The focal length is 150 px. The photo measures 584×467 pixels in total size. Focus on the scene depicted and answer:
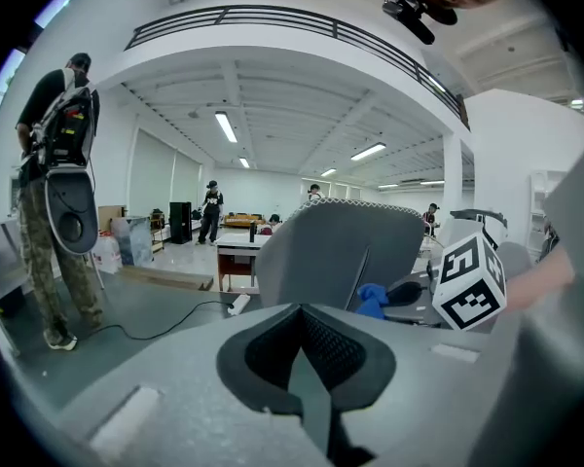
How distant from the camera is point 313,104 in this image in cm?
195.2

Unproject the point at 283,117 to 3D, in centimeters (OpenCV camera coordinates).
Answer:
(-17.4, -224.9, 241.7)

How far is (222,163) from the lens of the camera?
15.458 ft

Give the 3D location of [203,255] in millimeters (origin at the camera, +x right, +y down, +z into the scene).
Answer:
(-1794, 443, 2744)

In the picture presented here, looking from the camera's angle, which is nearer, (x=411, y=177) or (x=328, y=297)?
(x=328, y=297)

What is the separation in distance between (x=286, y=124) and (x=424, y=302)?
11.459 feet

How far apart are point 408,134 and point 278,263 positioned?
3.61 meters

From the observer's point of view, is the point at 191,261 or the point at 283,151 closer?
the point at 191,261

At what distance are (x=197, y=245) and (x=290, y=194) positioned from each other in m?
3.33

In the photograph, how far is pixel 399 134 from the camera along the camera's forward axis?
2.24 m

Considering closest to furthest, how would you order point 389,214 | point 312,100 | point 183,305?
1. point 389,214
2. point 183,305
3. point 312,100

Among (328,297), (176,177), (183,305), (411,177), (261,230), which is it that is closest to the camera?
(328,297)

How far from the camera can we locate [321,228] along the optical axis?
23.5cm

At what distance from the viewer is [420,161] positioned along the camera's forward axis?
120.89 inches

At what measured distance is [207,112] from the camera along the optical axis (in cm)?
218.0

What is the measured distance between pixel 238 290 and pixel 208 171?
17.256ft

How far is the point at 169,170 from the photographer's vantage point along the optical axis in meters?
3.15

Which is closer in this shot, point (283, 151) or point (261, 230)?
point (261, 230)

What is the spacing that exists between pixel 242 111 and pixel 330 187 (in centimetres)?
379.0

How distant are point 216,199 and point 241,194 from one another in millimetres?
1768

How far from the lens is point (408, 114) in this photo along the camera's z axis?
5.190 feet

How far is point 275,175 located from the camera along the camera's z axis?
4905 millimetres

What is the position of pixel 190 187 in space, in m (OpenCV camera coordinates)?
(-3.394, -1.541, 4.271)
